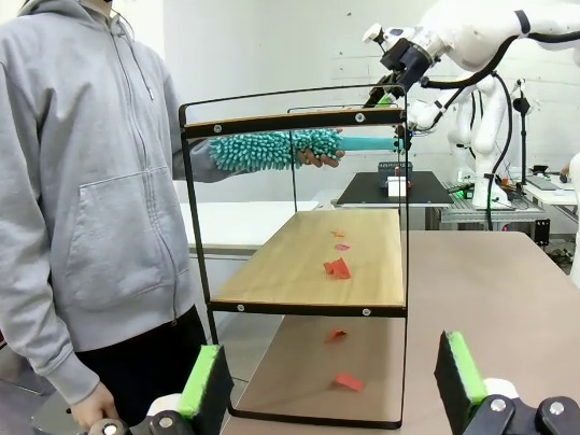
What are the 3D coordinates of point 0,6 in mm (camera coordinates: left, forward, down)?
(1328, 1230, -972)

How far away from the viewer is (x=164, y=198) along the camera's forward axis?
0.658 meters

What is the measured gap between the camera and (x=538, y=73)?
9.701 feet

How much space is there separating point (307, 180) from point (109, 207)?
3150mm

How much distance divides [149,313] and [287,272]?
31.3cm

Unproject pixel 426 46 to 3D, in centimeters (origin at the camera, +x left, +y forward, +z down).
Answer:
(-28.1, 72.5, -35.7)

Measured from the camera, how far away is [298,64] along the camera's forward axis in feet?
11.257

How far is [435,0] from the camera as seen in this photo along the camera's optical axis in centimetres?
306.5

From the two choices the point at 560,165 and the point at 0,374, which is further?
the point at 560,165

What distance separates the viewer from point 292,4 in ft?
10.820

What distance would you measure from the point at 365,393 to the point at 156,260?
1.289 feet

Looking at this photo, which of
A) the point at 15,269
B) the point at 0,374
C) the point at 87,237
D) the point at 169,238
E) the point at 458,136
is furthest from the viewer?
the point at 458,136

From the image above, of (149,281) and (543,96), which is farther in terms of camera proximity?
(543,96)

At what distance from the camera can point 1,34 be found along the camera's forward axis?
38.5 centimetres

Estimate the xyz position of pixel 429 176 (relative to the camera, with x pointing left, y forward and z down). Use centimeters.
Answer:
(-96.6, 257.4, -29.2)

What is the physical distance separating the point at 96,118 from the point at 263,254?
1.043 ft

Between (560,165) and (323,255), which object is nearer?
(323,255)

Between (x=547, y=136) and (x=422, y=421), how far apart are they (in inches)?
144.26

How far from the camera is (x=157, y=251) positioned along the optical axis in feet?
2.053

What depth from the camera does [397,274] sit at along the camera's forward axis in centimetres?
41.9

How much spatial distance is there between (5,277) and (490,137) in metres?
2.035

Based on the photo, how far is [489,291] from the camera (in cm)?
69.2

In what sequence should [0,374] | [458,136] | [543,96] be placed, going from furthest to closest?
[543,96] > [458,136] > [0,374]
